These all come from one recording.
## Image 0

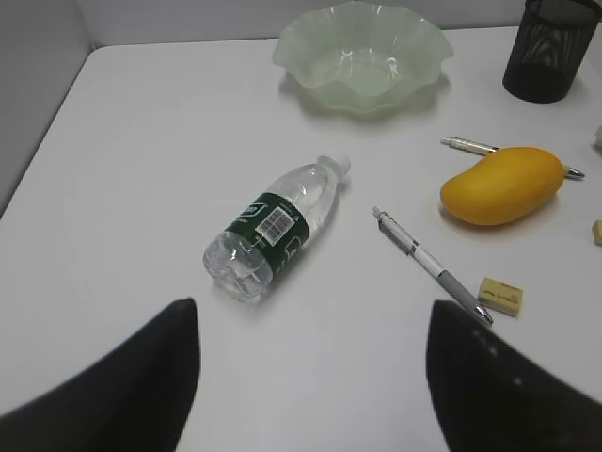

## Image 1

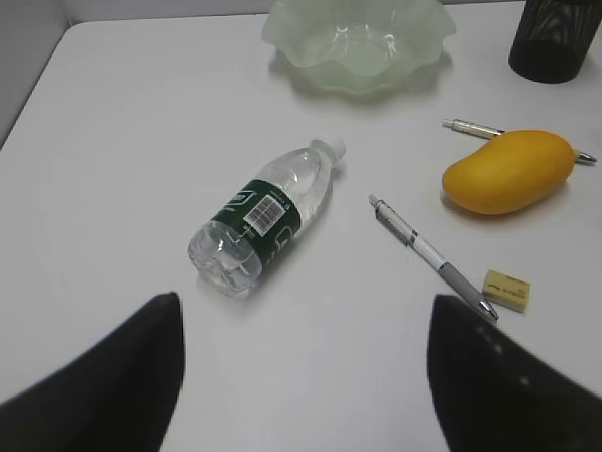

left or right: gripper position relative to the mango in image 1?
Left.

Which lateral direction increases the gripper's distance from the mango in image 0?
Left.

